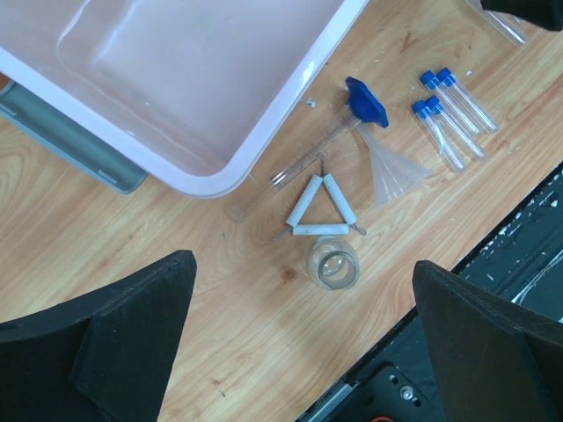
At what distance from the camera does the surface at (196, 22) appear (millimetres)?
366 mm
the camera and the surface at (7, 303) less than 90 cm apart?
Yes
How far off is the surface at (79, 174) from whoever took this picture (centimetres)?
37.4 cm
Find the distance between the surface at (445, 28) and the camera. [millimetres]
374 mm
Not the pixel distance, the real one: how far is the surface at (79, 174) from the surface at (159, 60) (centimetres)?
13.3 cm
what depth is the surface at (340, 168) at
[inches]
14.9 in
